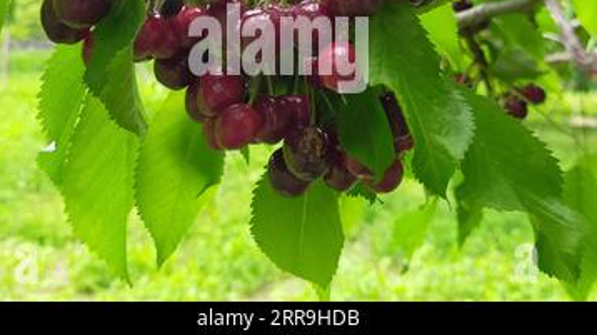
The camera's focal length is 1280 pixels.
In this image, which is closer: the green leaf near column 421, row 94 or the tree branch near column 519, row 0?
The green leaf

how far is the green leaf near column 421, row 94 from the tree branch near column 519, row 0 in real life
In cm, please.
Roughly 44.9 cm

